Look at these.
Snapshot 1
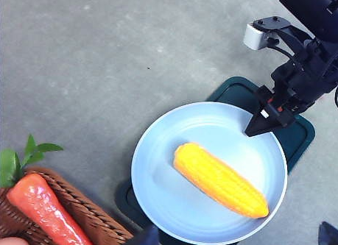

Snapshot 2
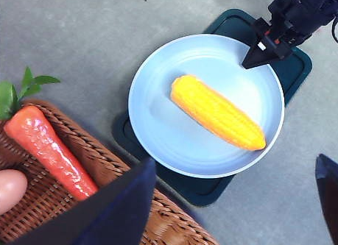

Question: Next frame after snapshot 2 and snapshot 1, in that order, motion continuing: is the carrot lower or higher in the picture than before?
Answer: lower

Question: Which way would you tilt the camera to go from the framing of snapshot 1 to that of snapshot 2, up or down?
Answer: down

